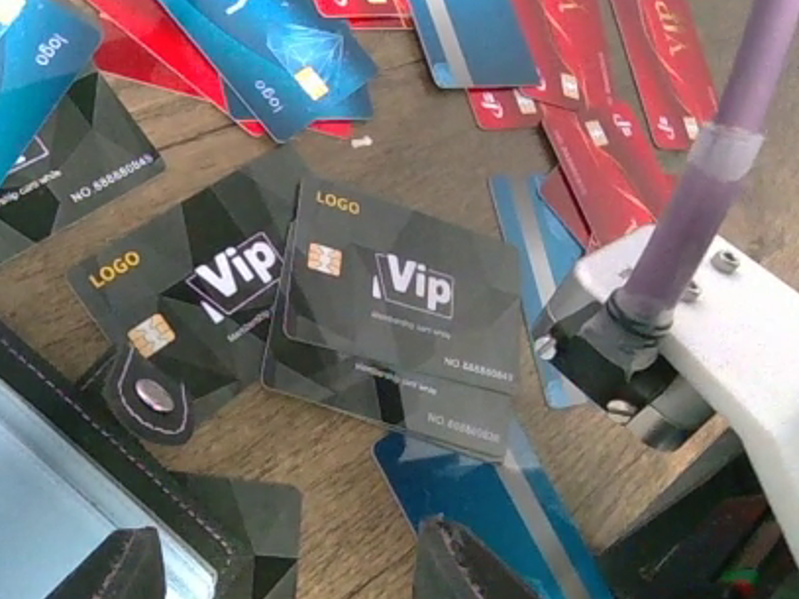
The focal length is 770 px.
> Which half of the picture (right or left) would you mask so that the small silver screw seen at (725, 260) stays visible?
Left
> If the camera were level and pointing due south, would the small silver screw seen at (725, 260) be toward the west or east?
West
